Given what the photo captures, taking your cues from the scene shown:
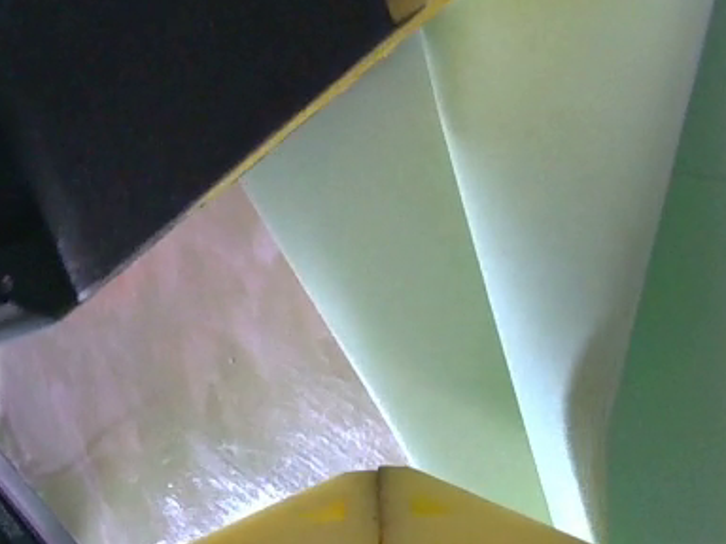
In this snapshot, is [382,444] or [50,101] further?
[382,444]

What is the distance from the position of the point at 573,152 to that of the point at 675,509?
1.91 inches

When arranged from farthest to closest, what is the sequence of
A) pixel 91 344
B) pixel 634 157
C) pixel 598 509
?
pixel 91 344 → pixel 598 509 → pixel 634 157

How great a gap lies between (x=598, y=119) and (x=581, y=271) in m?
0.02

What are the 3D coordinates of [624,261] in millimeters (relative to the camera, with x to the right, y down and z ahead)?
(32, -1, 91)

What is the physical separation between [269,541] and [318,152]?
0.231 feet

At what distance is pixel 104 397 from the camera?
24.1 centimetres

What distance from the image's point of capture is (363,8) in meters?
0.05

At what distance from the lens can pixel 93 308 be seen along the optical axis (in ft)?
0.74

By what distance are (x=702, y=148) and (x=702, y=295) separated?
0.02 metres

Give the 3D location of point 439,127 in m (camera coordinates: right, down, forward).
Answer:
(0.011, -0.021, 0.106)

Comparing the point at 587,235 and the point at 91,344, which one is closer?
the point at 587,235

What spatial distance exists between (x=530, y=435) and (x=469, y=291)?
0.02 metres

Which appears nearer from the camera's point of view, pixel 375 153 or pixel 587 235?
pixel 587 235

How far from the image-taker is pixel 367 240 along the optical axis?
125 mm

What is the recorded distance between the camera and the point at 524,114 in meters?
0.09

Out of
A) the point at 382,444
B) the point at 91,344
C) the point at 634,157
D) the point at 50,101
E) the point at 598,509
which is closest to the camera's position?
the point at 50,101

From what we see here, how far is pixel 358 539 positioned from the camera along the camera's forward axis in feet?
0.24

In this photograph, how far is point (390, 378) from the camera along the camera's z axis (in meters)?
0.13

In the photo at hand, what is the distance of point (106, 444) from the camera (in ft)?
0.83

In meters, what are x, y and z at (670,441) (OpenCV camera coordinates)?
(0.039, 0.021, 0.095)

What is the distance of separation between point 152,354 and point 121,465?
0.07 m

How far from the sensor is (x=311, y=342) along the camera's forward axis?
147 mm
